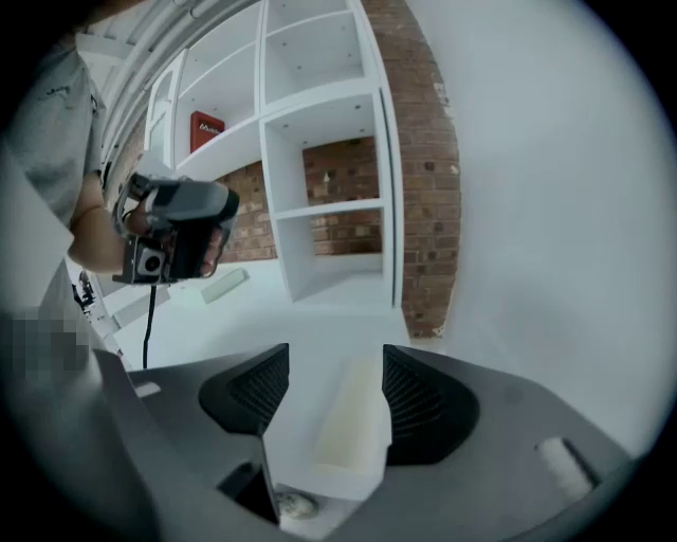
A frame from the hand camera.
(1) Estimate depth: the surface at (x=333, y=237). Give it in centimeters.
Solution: ~67.3 cm
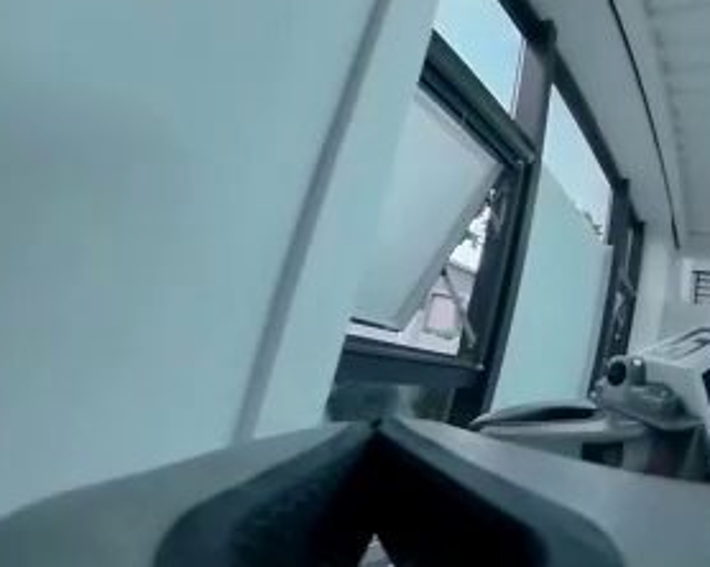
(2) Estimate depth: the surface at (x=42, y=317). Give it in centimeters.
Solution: ~28.0 cm
